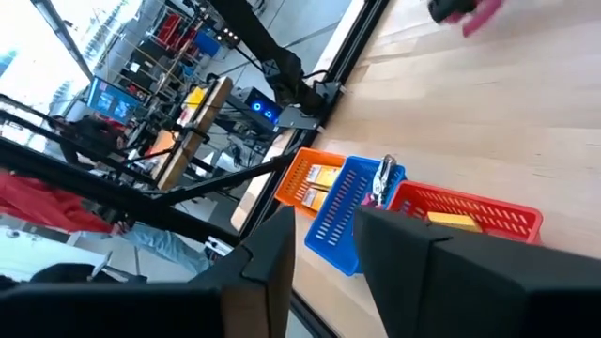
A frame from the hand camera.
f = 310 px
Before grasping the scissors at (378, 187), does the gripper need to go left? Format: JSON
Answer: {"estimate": false}
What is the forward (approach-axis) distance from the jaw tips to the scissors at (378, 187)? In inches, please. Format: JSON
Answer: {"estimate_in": 10.5}
